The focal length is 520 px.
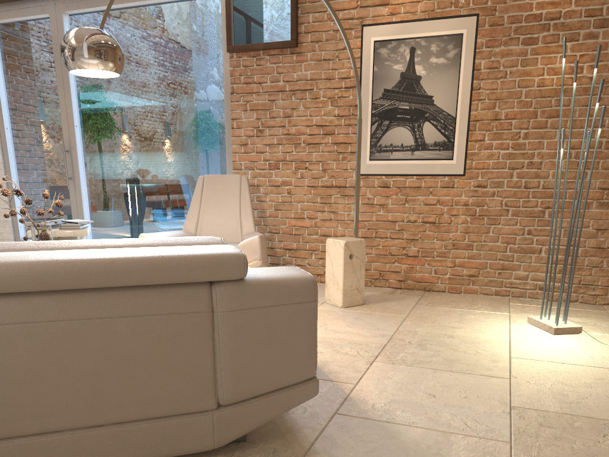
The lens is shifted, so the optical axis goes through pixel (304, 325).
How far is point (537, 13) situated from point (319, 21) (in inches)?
66.8

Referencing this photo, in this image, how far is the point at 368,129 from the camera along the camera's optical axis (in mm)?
4422

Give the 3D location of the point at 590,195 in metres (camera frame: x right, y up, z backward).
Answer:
(2.20, 1.00, -3.98)

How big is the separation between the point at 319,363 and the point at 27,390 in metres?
1.55

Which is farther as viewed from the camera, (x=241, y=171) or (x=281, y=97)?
(x=241, y=171)

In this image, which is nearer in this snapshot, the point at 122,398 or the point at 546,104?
the point at 122,398

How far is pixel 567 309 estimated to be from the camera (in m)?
3.38

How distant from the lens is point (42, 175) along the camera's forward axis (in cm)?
593

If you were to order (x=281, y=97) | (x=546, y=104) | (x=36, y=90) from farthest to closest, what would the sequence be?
(x=36, y=90) > (x=281, y=97) > (x=546, y=104)

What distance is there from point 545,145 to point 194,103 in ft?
10.5

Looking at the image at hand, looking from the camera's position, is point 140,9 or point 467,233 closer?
point 467,233

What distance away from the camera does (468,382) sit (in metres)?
2.55

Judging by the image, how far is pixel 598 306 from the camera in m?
4.12

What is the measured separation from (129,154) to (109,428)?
4.51 meters

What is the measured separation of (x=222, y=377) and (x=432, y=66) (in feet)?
11.5

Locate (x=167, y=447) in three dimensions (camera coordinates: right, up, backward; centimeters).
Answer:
(-46, -41, -174)

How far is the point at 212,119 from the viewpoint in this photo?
5.03 metres

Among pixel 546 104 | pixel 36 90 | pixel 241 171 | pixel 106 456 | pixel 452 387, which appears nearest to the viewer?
pixel 106 456

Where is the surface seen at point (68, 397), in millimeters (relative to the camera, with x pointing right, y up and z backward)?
(-727, -223, -1594)

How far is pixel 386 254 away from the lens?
15.3 ft

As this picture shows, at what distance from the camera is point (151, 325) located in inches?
63.8

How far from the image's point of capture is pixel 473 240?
437 cm

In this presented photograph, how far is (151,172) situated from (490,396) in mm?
4340
